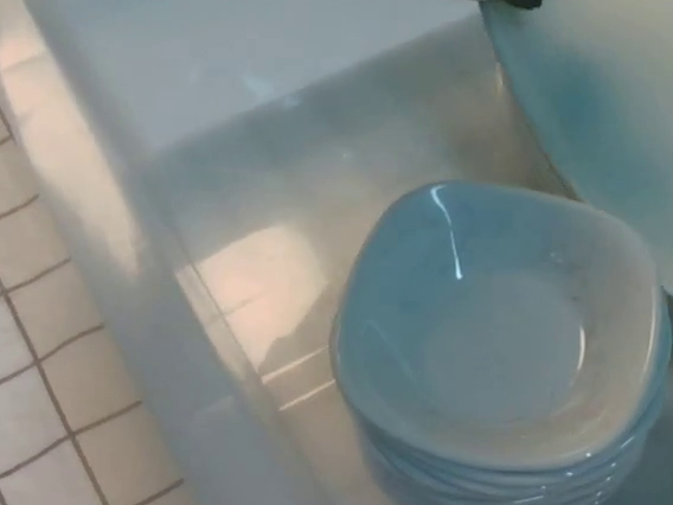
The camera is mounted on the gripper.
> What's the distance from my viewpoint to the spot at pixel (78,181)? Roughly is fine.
about 44 cm
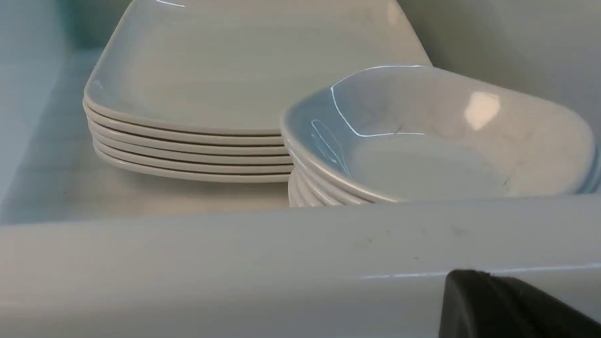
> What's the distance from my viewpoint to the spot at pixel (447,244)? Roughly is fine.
about 14 cm
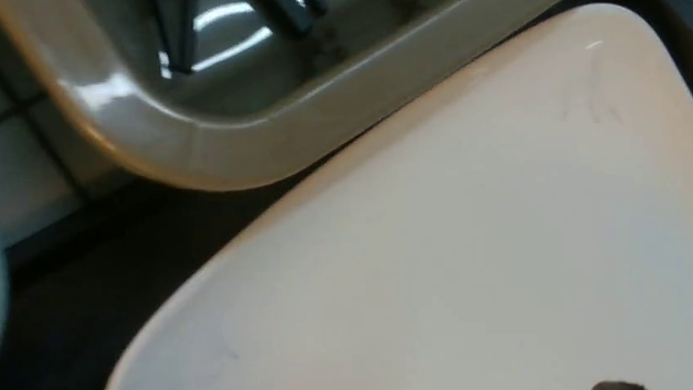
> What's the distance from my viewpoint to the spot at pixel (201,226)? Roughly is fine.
about 21 cm
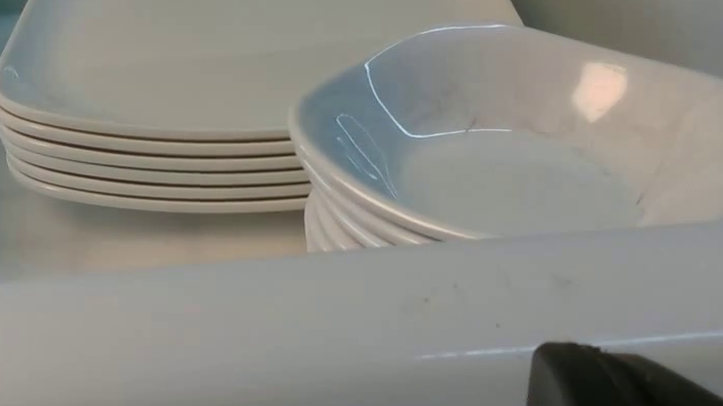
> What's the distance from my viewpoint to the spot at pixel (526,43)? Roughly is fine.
about 32 cm
